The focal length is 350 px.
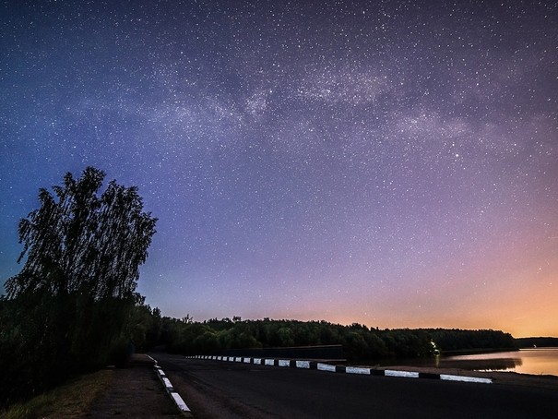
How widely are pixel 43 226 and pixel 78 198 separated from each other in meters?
2.45

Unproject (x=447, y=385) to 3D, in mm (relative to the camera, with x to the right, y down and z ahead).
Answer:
(4630, 4826, 9669)

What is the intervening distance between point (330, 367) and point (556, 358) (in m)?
81.0

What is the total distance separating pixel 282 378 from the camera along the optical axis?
1329cm

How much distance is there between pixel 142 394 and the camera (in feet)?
33.0

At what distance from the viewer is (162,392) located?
34.4ft

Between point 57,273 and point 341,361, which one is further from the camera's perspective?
point 341,361

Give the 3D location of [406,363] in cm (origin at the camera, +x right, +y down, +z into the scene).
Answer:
(2047, 2474, 5665)

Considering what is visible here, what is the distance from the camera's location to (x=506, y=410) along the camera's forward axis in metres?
6.19

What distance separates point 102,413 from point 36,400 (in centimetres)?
578

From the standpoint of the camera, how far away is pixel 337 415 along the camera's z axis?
622 cm

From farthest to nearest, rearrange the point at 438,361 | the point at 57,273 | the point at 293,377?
the point at 438,361 → the point at 57,273 → the point at 293,377

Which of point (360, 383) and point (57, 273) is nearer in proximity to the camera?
point (360, 383)

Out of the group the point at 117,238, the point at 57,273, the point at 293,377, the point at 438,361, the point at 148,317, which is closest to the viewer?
the point at 293,377

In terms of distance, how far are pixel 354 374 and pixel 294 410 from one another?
8.74 meters

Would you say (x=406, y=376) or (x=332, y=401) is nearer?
(x=332, y=401)

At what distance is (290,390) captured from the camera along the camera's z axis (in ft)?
31.9

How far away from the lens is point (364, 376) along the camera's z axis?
43.9ft

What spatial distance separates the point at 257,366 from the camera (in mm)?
22642

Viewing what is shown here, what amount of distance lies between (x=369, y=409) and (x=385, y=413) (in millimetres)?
470

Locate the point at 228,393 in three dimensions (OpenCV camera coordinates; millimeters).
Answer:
(-1418, 5148, 9808)

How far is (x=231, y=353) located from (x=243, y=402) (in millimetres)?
39500

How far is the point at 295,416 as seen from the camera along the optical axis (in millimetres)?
6277
